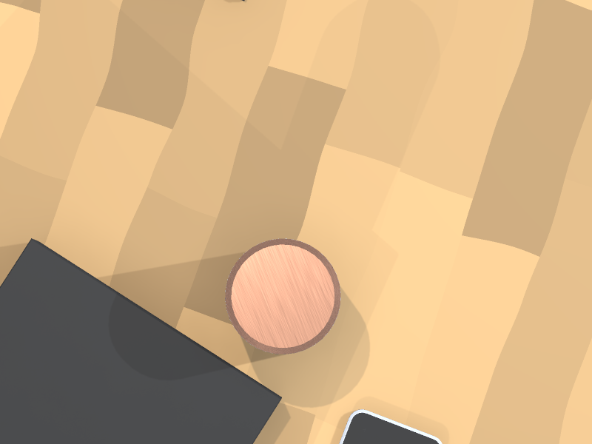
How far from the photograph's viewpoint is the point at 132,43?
1.47 metres

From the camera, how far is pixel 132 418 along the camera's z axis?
1414mm

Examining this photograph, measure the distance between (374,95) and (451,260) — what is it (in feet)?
0.41

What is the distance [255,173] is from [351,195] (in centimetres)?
6.8

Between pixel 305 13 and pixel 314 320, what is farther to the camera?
pixel 305 13

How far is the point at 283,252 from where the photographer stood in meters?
1.35

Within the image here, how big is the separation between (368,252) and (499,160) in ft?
0.36

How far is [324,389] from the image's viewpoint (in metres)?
1.46

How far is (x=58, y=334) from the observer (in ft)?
4.65

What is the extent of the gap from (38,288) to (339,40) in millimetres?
270

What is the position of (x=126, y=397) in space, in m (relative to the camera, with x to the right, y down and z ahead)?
(-0.113, 0.117, 1.415)

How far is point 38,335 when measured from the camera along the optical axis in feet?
4.65

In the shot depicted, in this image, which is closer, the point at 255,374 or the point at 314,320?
the point at 314,320

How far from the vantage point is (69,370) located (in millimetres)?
1416

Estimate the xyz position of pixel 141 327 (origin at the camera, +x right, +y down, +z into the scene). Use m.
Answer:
(-0.103, 0.071, 1.417)

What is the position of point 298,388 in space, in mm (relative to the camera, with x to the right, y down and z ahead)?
(2, 114, 1455)

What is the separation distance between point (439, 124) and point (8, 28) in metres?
0.31

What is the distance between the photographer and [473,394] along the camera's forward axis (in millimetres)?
1455

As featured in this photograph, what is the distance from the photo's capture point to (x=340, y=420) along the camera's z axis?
1454mm

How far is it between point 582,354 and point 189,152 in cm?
30.5
